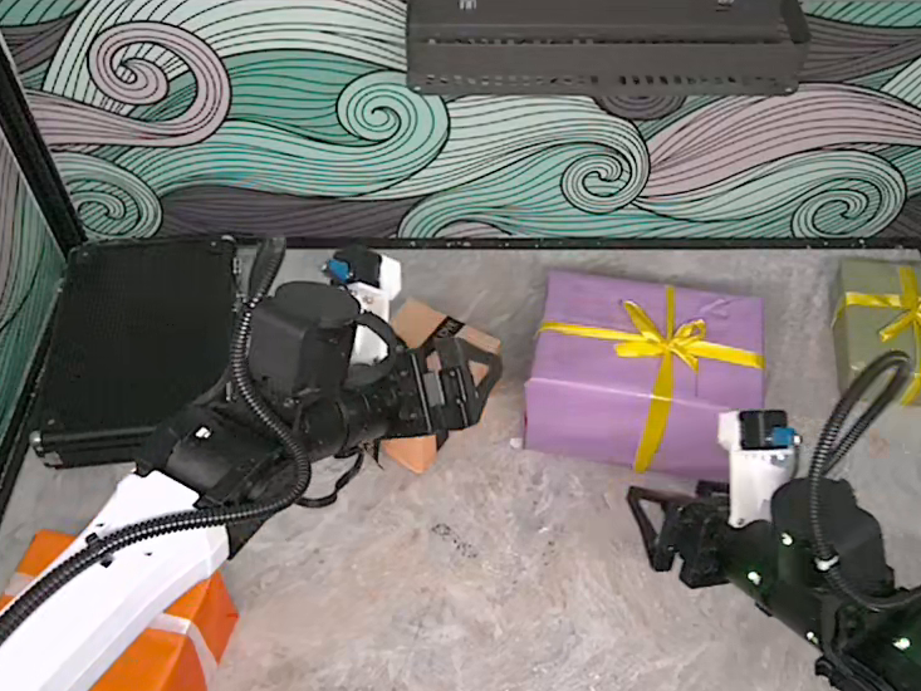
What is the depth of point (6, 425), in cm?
110.3
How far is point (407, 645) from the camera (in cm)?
88.8
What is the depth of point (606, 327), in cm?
99.0
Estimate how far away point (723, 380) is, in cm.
93.0
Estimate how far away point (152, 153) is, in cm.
117.0
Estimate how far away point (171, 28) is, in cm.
104.1
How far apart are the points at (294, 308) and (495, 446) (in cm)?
50.3
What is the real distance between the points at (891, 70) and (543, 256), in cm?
47.5
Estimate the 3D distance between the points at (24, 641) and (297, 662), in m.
0.465
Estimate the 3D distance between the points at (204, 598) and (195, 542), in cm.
34.1
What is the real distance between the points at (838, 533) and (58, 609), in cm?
47.0
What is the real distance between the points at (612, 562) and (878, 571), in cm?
36.6
